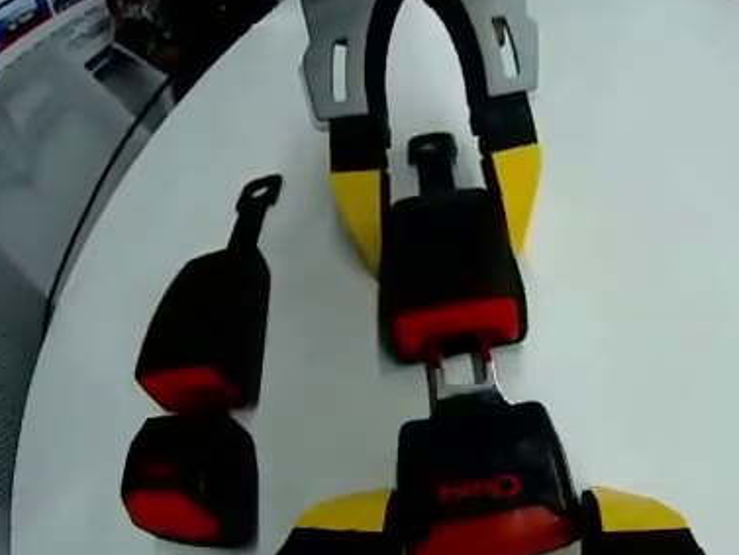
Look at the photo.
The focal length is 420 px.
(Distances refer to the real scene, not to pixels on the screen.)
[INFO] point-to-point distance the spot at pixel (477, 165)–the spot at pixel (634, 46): 29.7 centimeters
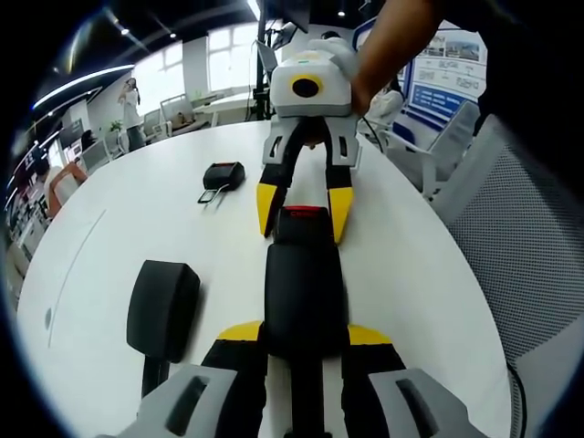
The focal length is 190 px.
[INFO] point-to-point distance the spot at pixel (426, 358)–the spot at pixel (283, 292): 11.6 centimeters
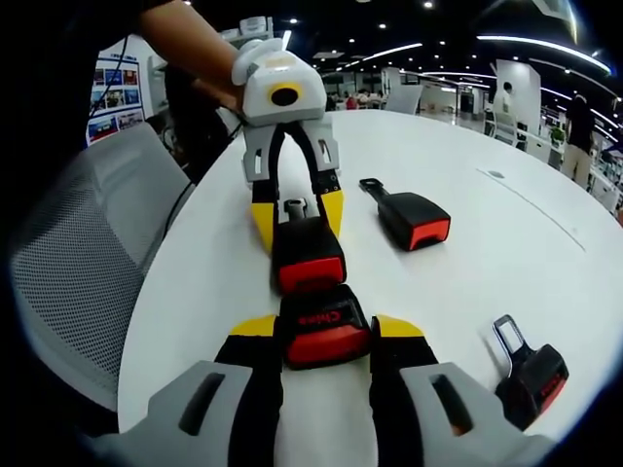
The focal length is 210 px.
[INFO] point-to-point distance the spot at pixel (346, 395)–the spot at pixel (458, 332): 8.5 centimeters
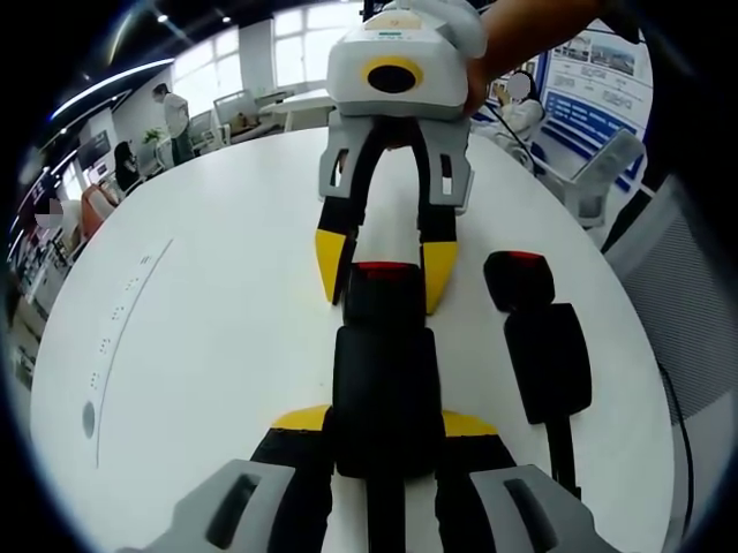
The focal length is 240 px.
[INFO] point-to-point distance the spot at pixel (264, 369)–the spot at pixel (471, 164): 41.7 centimeters
